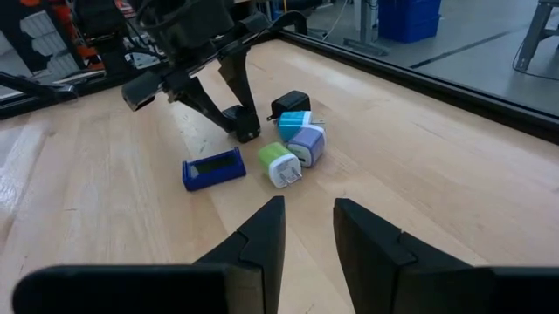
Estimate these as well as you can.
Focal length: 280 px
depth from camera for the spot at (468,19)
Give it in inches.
Approximately 131.3 inches.

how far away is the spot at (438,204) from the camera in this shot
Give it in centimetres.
Approximately 22.8 centimetres.

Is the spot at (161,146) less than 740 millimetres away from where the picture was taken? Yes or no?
Yes.

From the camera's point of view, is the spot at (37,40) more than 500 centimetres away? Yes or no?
No.

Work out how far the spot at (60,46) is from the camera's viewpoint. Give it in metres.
Approximately 2.155 metres.

